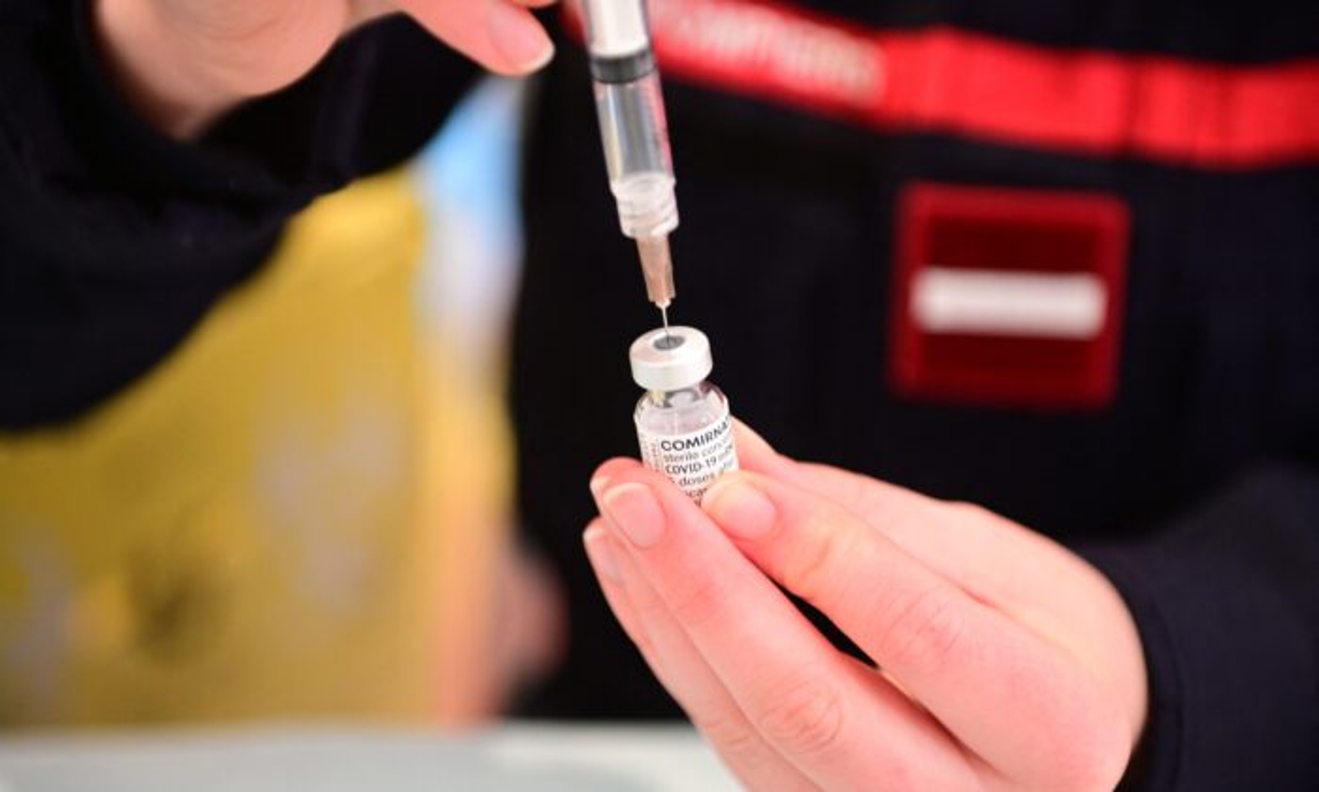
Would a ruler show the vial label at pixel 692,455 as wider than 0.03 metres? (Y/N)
N.
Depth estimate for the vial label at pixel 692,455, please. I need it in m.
About 0.353 metres.
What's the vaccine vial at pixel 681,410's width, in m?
About 0.016 metres.
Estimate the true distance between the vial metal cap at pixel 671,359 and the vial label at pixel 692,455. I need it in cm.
About 1.7 centimetres.
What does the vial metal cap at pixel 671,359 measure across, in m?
About 0.013 metres.
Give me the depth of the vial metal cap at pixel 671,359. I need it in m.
About 0.349 metres.
